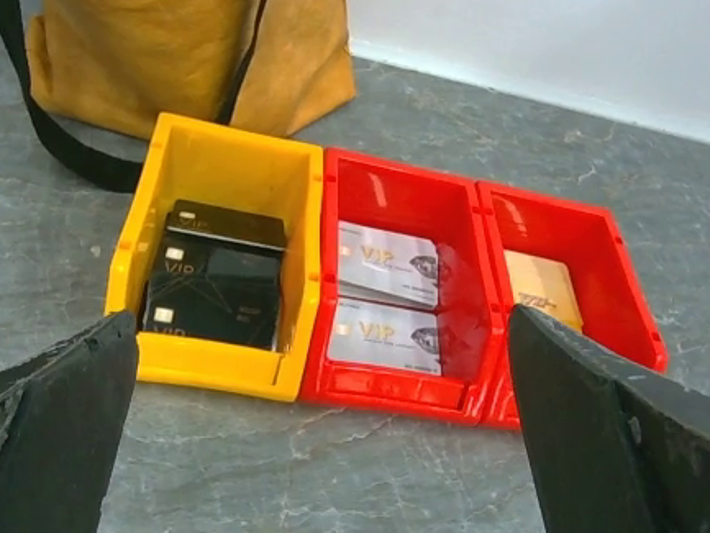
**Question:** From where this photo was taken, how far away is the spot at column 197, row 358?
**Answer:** About 14.8 inches.

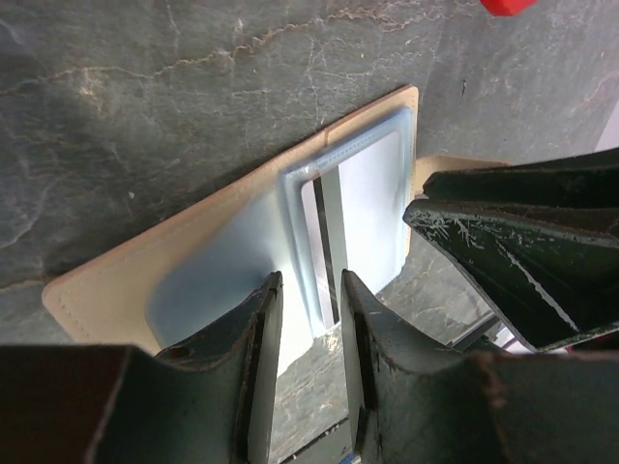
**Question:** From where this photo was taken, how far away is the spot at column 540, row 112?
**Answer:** About 12.5 inches.

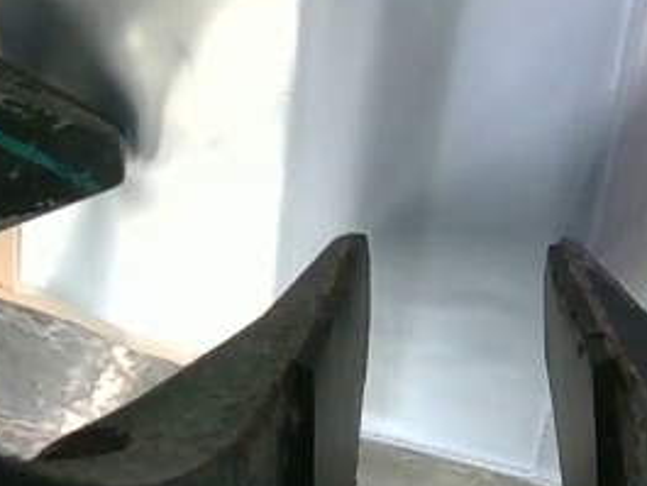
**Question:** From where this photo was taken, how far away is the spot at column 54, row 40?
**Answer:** About 7.0 inches.

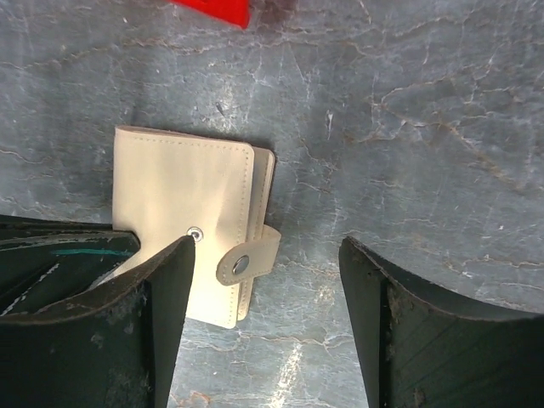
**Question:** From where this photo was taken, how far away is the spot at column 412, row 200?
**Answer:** About 6.6 inches.

